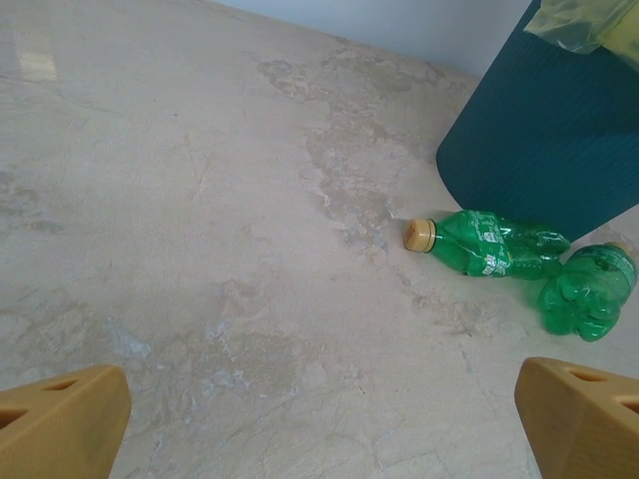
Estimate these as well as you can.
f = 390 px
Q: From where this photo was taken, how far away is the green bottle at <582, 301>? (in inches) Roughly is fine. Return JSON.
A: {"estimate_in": 13}
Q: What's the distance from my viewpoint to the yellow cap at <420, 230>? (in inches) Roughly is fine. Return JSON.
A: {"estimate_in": 14}
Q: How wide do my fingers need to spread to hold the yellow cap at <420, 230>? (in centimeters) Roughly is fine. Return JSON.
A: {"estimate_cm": 3}
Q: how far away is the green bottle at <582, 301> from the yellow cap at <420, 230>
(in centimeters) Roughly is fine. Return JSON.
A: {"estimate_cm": 15}
